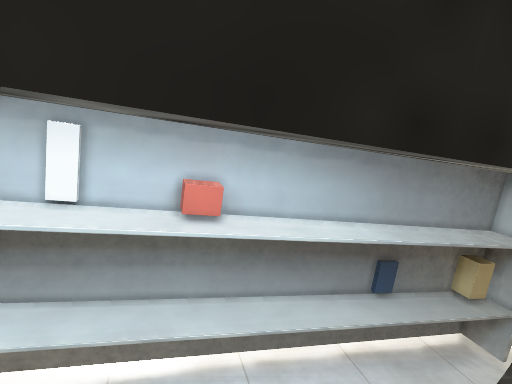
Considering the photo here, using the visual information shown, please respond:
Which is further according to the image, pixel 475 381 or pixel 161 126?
pixel 475 381

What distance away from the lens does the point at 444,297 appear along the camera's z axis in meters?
1.781

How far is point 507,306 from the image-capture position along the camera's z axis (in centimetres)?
175.1

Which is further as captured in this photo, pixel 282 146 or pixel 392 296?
pixel 392 296

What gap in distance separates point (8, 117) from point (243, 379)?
1416 mm

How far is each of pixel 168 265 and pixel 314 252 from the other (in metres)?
0.698

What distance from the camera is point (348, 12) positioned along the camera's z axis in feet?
0.095

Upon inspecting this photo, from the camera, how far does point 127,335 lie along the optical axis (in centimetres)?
108.2

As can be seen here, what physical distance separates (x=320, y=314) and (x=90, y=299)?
0.991m

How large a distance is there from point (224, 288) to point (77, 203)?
2.342 ft

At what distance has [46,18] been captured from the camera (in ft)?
0.073

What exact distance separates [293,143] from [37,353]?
4.476 feet

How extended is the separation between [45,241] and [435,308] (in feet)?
6.114

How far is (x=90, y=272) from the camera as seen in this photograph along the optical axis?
1.224 meters

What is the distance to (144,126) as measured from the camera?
1.169 m

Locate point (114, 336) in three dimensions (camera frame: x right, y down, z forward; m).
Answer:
(-0.494, 0.504, 1.067)

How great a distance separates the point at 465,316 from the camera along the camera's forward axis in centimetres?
159.0

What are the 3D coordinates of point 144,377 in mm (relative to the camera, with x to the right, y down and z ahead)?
(-490, 815, 1343)

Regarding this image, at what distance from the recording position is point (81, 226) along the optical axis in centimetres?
95.0

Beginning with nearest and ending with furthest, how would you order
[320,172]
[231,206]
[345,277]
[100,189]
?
[100,189] < [231,206] < [320,172] < [345,277]

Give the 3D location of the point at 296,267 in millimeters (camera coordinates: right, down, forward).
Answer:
(200, 372, 1509)

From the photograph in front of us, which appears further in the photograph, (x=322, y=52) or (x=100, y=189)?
(x=100, y=189)

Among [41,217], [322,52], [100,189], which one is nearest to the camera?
[322,52]
